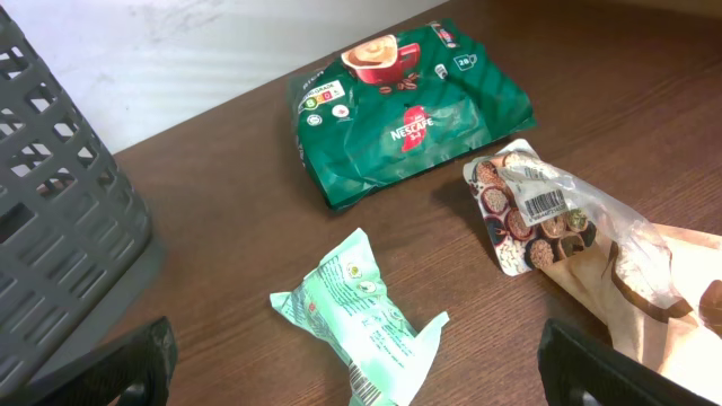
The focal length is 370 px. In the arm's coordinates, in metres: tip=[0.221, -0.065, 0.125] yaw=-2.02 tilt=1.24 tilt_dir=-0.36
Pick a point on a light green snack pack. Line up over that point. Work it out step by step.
Light green snack pack: at (367, 321)
Spot straight below the gripper: below the image
Gap right in the image ≈ -0.023 m
Gap up in the image ≈ 0.060 m
Image right, in the arm's axes = (cos(yaw), sin(yaw)) = (cos(-2.02), sin(-2.02)) = (-0.434, -0.901)
Image up, in the arm's axes = (-sin(yaw), cos(yaw)) = (0.901, -0.434)
Move = gap right * image right + gap up * image up = -0.023 * (-0.434, -0.901) + 0.060 * (0.901, -0.434) = (0.064, -0.005) m
New position = tip + move = (0.221, -0.065) + (0.064, -0.005) = (0.285, -0.070) m
Distance to move = sqrt(0.064^2 + (-0.005)^2) = 0.064 m
Lined up before the move (within 0.02 m)? 0.064 >= 0.02, so no
